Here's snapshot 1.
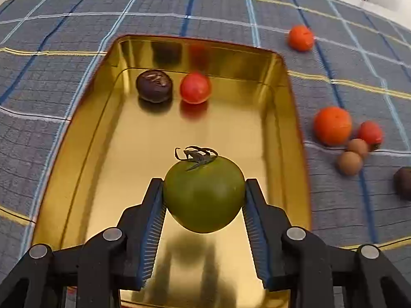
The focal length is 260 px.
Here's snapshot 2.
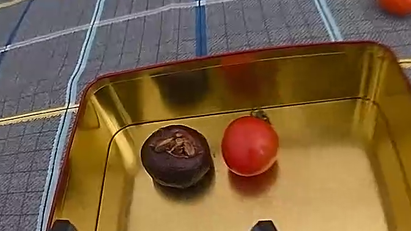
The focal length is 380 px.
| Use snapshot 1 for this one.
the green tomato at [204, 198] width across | 3.7 centimeters. |
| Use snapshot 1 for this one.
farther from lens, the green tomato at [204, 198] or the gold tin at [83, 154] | The gold tin. |
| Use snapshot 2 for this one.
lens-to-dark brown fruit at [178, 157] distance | 20.1 centimeters. |
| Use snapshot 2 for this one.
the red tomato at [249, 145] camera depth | 18.8 centimeters. |
